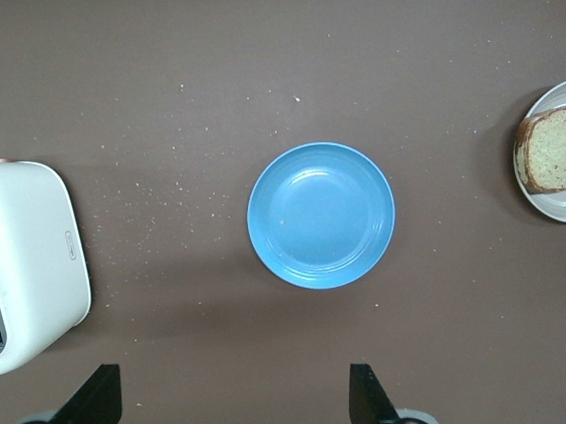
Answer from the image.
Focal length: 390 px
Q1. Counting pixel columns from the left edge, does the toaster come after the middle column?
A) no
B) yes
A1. A

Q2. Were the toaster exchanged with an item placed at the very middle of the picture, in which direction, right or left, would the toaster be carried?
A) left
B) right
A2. B

